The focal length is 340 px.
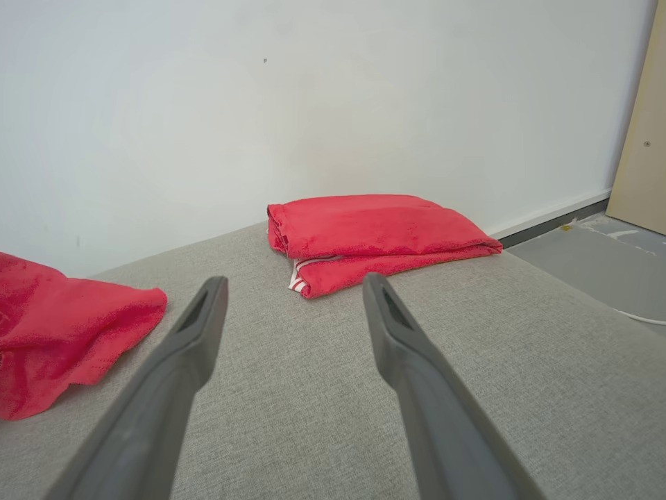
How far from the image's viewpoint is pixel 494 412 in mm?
194

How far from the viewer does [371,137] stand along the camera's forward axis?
66.5cm

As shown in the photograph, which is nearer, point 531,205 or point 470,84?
point 470,84

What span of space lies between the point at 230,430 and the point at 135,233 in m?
0.485

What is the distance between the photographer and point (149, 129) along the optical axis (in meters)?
0.522

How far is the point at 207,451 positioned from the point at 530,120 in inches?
34.74

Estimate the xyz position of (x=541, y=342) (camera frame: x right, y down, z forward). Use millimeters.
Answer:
(143, 63, 237)

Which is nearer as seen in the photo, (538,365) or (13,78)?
(538,365)

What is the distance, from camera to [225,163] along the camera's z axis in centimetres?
58.2

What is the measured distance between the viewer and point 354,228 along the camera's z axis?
342 millimetres

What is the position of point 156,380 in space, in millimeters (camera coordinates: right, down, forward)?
(-37, 27, 67)

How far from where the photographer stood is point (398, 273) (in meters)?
0.323

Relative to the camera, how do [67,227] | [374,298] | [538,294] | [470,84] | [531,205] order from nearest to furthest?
[374,298], [538,294], [67,227], [470,84], [531,205]

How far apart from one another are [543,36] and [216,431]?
899 millimetres

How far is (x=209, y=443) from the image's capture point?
7.33 inches

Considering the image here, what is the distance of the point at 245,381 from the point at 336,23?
1.894ft

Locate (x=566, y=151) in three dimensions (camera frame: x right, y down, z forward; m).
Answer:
(0.558, -0.234, 0.862)

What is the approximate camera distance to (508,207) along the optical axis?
859 mm

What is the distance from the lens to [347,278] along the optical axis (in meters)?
0.300

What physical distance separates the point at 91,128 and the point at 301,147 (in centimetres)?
33.0

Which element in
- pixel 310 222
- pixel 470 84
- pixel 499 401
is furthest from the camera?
pixel 470 84

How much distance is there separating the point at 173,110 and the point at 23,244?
0.326m

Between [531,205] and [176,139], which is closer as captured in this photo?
[176,139]
